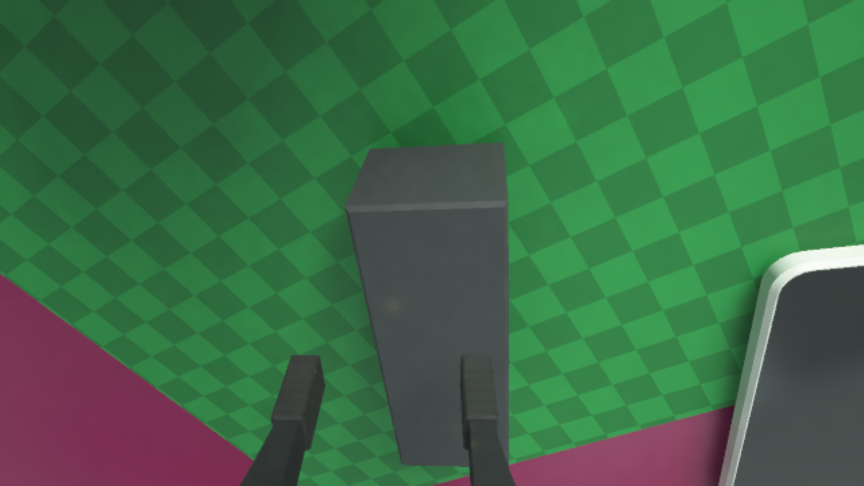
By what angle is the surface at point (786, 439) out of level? 0°
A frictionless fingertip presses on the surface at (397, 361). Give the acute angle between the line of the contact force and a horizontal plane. 90°
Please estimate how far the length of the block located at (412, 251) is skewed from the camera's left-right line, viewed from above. 85°
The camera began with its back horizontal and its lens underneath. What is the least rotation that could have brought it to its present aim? 36°
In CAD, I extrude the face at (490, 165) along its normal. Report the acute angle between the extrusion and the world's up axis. 90°
